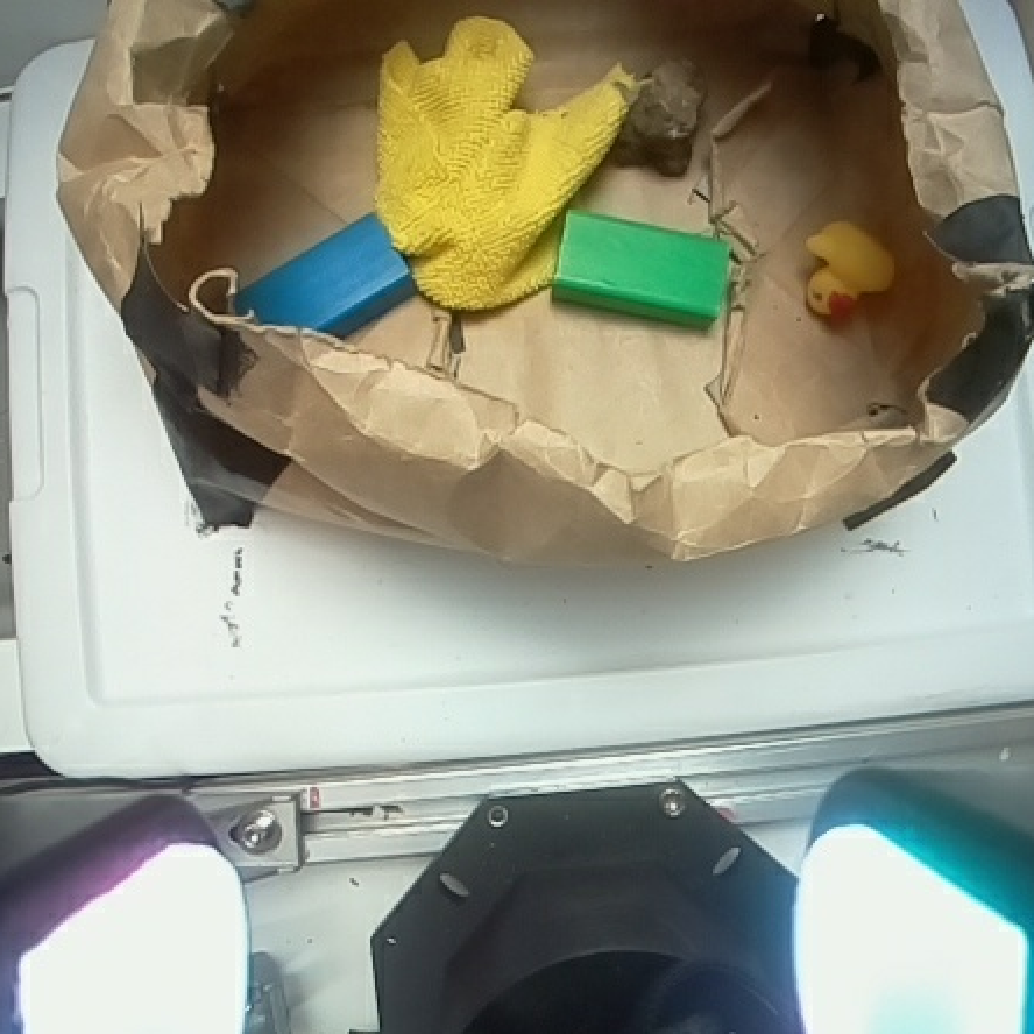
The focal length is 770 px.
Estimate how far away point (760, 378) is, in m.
0.282
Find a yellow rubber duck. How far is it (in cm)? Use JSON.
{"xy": [846, 266], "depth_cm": 26.5}
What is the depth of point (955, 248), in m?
0.187
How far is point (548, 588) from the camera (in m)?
0.283
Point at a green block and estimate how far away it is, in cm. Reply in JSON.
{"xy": [641, 266], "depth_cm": 27.2}
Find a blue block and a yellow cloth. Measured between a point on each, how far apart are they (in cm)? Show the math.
Blue block: at (327, 278), depth ≈ 27.3 cm
Yellow cloth: at (478, 154), depth ≈ 25.8 cm
Gap across the image ≈ 6.6 cm
Depth gap = 27.3 − 25.8 = 1.5 cm
Distance = √(gap across the image² + depth gap²) = √(6.6² + 1.5²) = 6.8 cm
